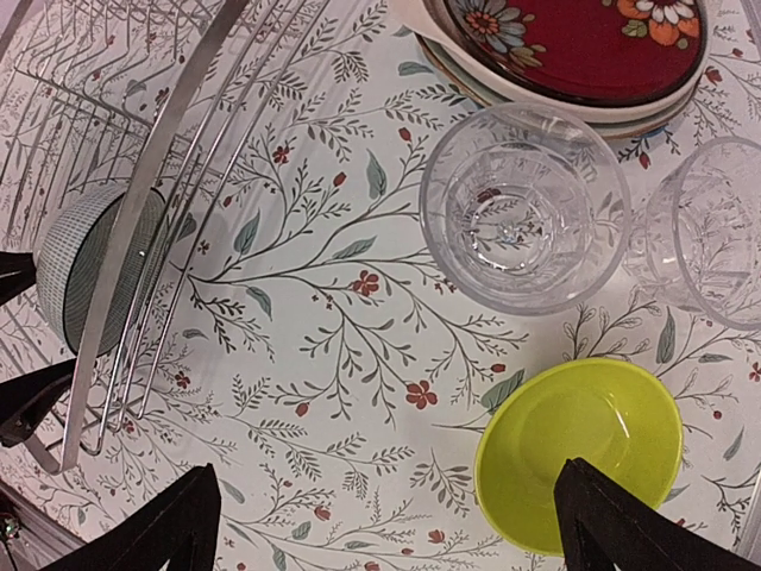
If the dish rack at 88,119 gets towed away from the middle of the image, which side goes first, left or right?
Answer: left
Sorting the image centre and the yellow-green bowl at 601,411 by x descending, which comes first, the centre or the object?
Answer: the object
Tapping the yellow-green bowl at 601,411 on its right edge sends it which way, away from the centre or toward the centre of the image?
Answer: toward the centre
